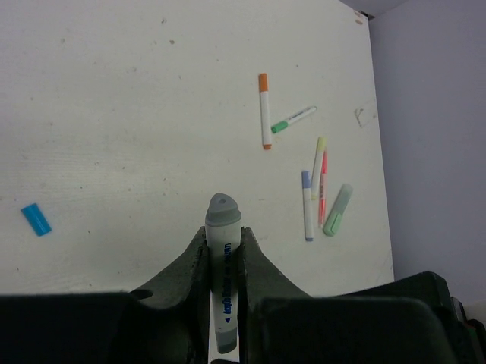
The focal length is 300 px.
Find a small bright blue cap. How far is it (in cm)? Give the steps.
Location: (36, 219)
Opposite edges: (28, 205), (45, 234)
Size in pixels = sqrt((45 - 28)**2 + (234 - 205)**2) = 34 px
Real size ~ 3.1 cm
Depth = focal length * real size / size in pixels = 300 * 3.1 / 34 = 27.4 cm
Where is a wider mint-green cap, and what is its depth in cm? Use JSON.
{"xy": [338, 210], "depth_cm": 56.5}
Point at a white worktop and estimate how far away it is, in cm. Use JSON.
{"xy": [137, 91], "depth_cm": 35.1}
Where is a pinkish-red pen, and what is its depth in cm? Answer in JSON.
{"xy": [323, 186], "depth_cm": 55.3}
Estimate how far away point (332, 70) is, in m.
0.61
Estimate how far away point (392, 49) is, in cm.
74.0
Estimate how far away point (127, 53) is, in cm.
34.8
